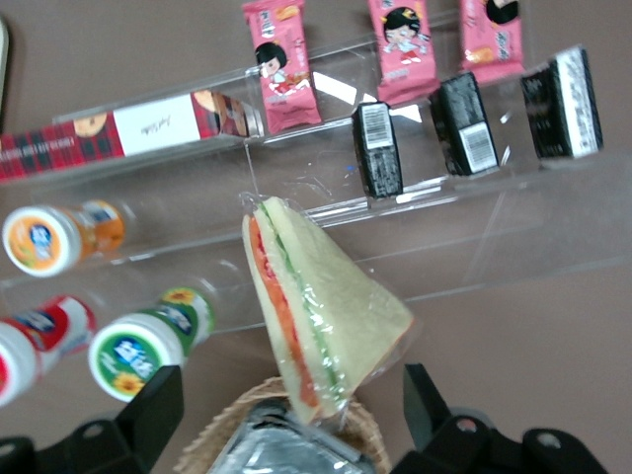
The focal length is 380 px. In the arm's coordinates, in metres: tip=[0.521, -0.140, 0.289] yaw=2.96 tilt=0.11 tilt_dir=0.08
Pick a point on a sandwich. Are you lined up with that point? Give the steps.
Sandwich: at (334, 323)
Going straight down, the gripper lands at: (318, 306)
Gap right in the picture ~ 0.010 m
Gap up in the picture ~ -0.008 m
Picture right, in the arm's axes = (cos(yaw), sin(yaw)) = (cos(2.96), sin(2.96)) = (-0.984, 0.181)
Picture up, in the arm's axes = (-sin(yaw), cos(yaw)) = (-0.181, -0.984)
Move = gap right * picture right + gap up * picture up = 0.010 * (-0.984, 0.181) + (-0.008) * (-0.181, -0.984) = (-0.008, 0.010) m
Target = tip + move = (0.521, -0.140) + (-0.008, 0.010) = (0.513, -0.130) m
Length of the move = sqrt((-0.008)**2 + 0.010**2) = 0.013 m
Lined up (within 0.02 m)? 0.013 < 0.02, so yes
